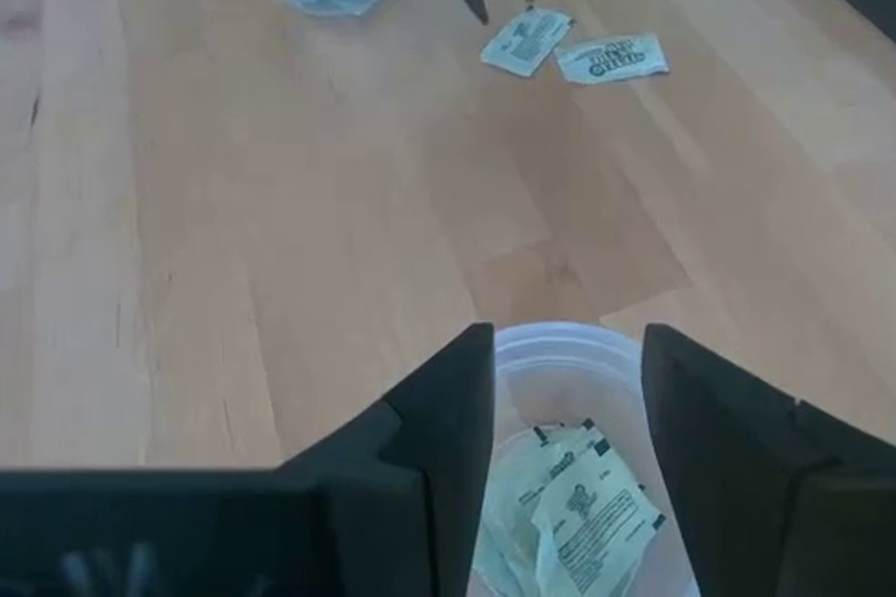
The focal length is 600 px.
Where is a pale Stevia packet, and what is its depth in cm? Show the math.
Position in the image: (618, 57)
Edge pixels: (562, 67), (659, 51)
Apparent span = sqrt((659 - 562)**2 + (67 - 51)**2) = 98 px
Real span ~ 5.9 cm
Depth = focal length * real span / apparent span = 600 * 5.9 / 98 = 36.1 cm
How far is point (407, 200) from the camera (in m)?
0.296
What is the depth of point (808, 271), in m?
0.267
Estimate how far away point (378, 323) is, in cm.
26.0
